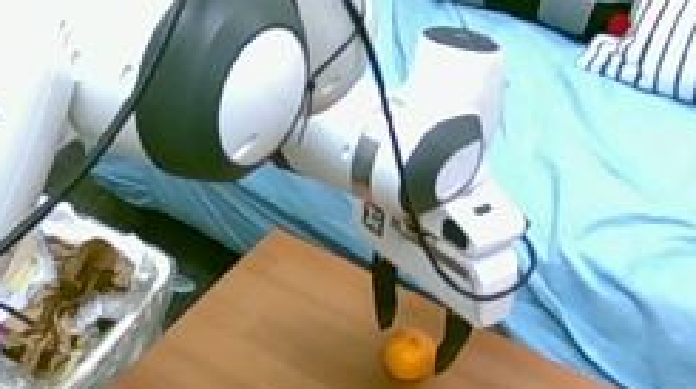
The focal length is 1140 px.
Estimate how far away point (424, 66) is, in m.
0.95
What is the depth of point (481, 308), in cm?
105.0
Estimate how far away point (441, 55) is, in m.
0.95
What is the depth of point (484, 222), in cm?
102.3
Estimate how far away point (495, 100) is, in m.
0.98
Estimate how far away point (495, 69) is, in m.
0.97
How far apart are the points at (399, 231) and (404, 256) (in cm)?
2.6
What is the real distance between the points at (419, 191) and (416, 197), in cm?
0.6
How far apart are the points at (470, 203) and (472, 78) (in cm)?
12.7
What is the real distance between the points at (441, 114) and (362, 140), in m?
0.07
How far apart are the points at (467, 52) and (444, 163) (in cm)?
10.3
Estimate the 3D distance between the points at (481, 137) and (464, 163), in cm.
2.8
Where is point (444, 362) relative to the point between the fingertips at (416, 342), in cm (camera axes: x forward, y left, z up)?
-4.1, -2.3, -1.9
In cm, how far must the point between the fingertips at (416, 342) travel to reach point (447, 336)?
7.1
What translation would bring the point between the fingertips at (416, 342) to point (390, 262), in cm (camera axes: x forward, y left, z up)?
-3.0, 3.0, 8.2
